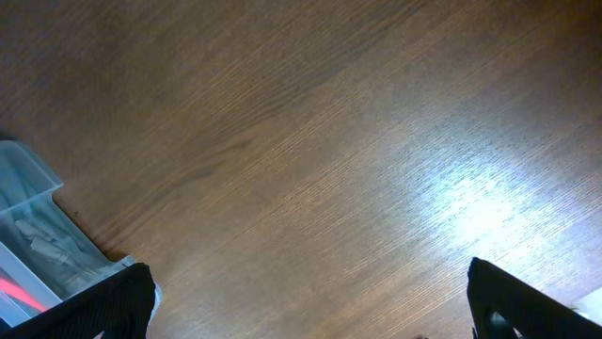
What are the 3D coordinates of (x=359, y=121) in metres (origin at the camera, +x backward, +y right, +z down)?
(-0.315, 0.063, -0.048)

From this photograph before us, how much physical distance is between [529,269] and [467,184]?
0.438ft

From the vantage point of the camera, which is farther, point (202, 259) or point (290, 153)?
point (202, 259)

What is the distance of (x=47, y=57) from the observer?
12.04 inches

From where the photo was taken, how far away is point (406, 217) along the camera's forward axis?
0.339 metres

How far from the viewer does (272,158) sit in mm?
326

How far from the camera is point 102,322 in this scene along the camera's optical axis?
0.073 meters

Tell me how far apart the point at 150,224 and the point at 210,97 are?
160 millimetres

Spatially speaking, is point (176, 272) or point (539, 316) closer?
point (539, 316)

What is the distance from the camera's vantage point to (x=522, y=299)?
0.070 metres

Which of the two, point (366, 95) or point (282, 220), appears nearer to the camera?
point (366, 95)

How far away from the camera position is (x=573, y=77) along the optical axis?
0.302 m

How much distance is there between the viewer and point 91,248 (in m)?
0.350

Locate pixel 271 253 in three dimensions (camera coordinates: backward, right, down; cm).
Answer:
(-35.1, -3.1, 9.8)

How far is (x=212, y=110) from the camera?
1.034ft

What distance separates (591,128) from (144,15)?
1.530 ft

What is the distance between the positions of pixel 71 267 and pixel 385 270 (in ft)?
1.159

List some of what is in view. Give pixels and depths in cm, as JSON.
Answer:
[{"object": "container", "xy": [27, 217], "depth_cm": 32.5}]
